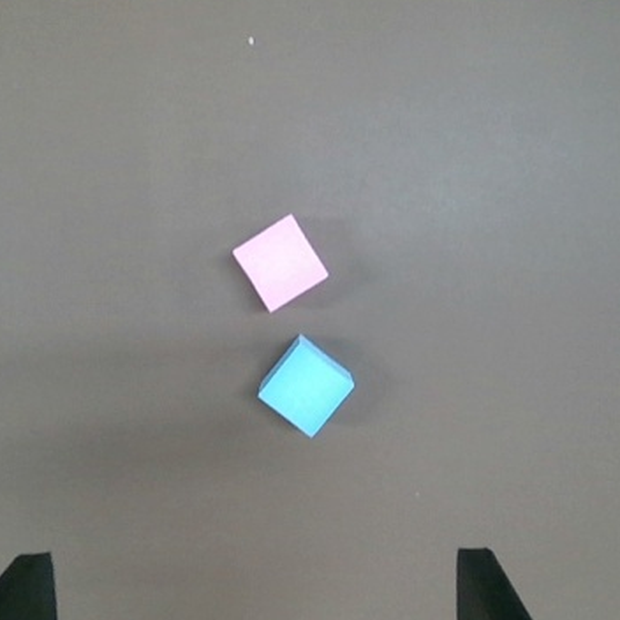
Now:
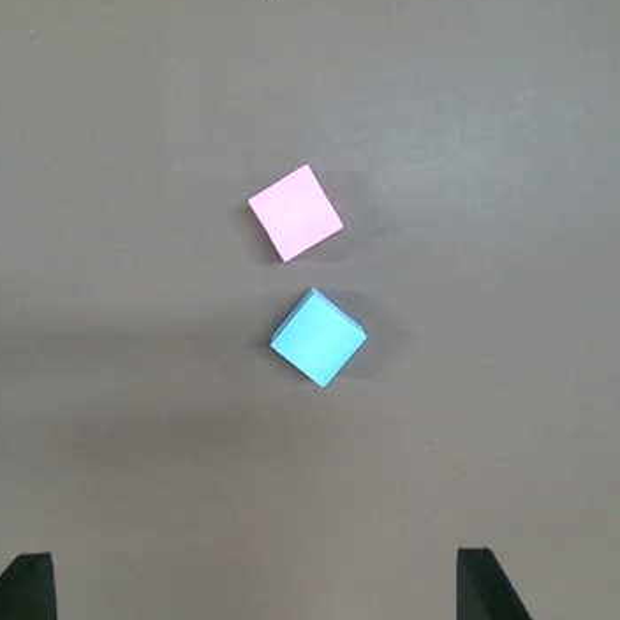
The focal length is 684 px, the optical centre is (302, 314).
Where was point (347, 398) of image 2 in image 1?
[337, 446]
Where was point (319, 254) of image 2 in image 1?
[305, 302]
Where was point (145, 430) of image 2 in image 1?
[133, 481]
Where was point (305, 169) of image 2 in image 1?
[289, 219]
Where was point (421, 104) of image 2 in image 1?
[405, 151]
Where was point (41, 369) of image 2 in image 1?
[28, 420]
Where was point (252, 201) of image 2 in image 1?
[237, 252]
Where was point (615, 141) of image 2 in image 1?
[599, 184]
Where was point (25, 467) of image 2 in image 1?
[13, 520]
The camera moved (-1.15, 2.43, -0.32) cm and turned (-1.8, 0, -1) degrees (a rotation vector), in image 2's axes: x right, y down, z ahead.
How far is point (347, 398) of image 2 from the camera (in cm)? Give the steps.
In image 1: (337, 446)
Lens distortion: small
Corrected for the turn = (337, 446) rotated by (1.8, 0, 1) degrees = (335, 424)
Parallax in y = 424 - 398 = 26 px
Pixels from centre = 424 - 314 = 110 px
Depth = (focal length * move down - pixels from centre * move ahead) / parallax = (684 * 2.43 - 110 * (-0.32)) / 26 = (1662.12 - (-35.2)) / 26 = 1697.32 / 26 = 65.3 cm
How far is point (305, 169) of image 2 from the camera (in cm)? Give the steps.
In image 1: (289, 219)
Lens distortion: small
Corrected for the turn = (289, 219) rotated by (1.8, 0, 1) degrees = (291, 197)
Parallax in y = 197 - 169 = 28 px
Pixels from centre = 197 - 314 = -117 px
Depth = (focal length * move down - pixels from centre * move ahead) / parallax = (684 * 2.43 - (-117) * (-0.32)) / 28 = (1662.12 - 37.44) / 28 = 1624.68 / 28 = 58.0 cm
